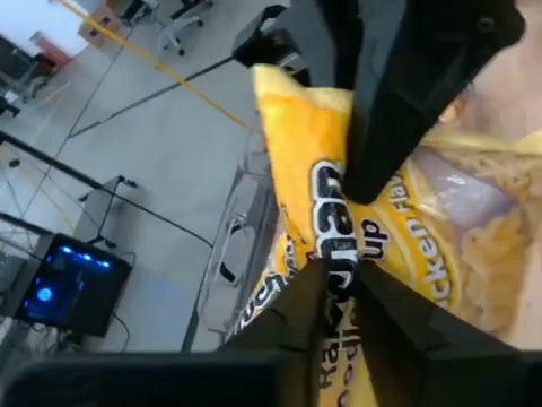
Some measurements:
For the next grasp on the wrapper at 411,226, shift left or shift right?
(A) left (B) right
B
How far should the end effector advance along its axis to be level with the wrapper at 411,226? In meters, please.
0.015m
